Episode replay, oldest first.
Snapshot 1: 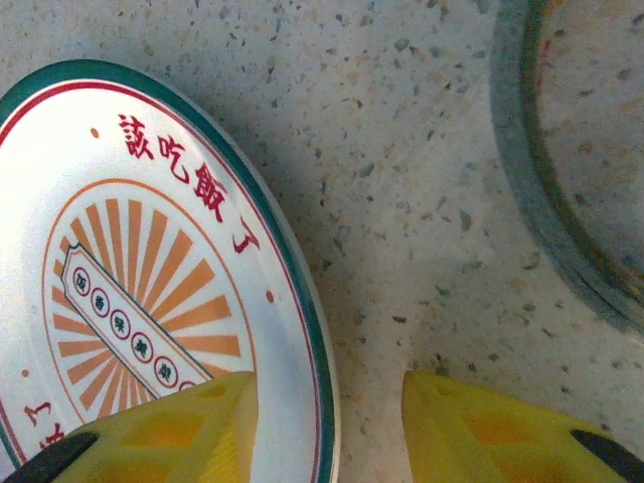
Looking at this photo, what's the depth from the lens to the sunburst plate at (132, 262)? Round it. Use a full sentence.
The camera's distance to the sunburst plate at (132, 262) comes out to 13 cm.

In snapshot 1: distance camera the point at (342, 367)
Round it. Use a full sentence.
Looking through the camera, the point at (342, 367) is about 11 cm away.

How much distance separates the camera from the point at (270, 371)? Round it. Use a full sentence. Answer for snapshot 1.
From where the picture was taken, the point at (270, 371) is about 11 cm away.

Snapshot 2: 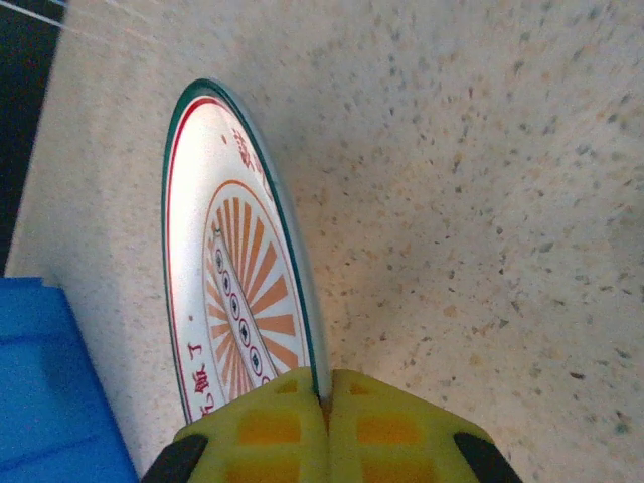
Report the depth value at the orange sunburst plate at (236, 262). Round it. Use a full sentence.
The distance between the lens and the orange sunburst plate at (236, 262) is 16 cm.

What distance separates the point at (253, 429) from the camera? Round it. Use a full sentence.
Seen from the camera, the point at (253, 429) lies at a depth of 7 cm.

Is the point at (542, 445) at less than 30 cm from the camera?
Yep.

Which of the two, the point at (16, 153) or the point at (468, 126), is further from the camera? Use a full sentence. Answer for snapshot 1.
Between the point at (16, 153) and the point at (468, 126), the object deeper in the scene is the point at (16, 153).

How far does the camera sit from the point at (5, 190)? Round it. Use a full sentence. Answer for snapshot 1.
The point at (5, 190) lies at roughly 15 cm from the camera.

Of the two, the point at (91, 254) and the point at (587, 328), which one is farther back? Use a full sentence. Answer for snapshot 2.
When the point at (91, 254) and the point at (587, 328) are compared by camera distance, the farther is the point at (91, 254).

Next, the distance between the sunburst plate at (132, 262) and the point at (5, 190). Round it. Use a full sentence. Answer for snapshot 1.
A straight line from the sunburst plate at (132, 262) to the point at (5, 190) would be 7 cm long.

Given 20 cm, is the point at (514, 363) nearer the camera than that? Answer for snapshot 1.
Yep.

